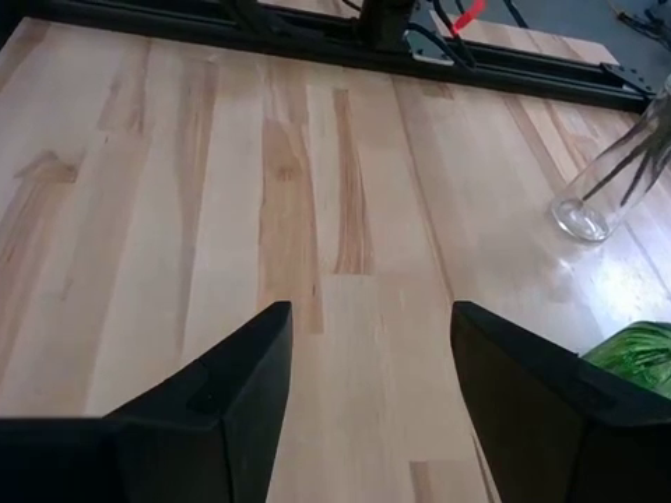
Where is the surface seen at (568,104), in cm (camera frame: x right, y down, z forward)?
(29.2, -18.5, 56.3)

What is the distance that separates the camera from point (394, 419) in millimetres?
273

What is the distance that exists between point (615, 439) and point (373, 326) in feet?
0.846

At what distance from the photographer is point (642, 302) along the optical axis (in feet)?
1.241

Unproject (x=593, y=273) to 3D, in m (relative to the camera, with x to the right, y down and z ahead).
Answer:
(0.221, 0.019, 0.387)

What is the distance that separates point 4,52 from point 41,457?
0.493 metres

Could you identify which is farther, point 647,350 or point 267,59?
point 267,59

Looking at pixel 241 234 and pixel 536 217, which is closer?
pixel 241 234

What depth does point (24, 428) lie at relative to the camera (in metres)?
0.035

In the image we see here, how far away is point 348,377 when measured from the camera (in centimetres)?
28.3

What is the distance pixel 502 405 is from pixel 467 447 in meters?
0.217

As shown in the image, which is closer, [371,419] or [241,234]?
[371,419]

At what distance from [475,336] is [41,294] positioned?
0.904ft

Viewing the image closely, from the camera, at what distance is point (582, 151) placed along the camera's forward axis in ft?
1.649

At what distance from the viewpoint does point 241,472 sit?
0.223 ft

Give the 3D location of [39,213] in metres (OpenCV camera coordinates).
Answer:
(-0.201, -0.026, 0.308)

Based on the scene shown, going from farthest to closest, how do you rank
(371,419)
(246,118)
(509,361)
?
(246,118) → (371,419) → (509,361)

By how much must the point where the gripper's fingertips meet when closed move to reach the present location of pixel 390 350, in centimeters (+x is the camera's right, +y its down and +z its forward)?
(2.5, 4.7, 19.2)

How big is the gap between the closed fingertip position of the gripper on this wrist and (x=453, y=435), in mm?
200

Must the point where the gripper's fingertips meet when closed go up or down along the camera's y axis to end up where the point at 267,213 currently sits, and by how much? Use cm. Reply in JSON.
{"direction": "up", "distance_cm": 4.7}

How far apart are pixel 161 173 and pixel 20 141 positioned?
10.6 centimetres

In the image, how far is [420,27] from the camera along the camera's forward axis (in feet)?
1.613

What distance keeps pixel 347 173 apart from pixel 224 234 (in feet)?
0.411

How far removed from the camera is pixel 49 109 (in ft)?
1.209

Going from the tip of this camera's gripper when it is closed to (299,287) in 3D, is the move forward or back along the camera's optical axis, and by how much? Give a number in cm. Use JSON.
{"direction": "forward", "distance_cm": 20.7}

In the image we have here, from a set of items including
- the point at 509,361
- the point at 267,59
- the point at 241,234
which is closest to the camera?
the point at 509,361

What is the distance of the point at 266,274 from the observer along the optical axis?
1.040 feet
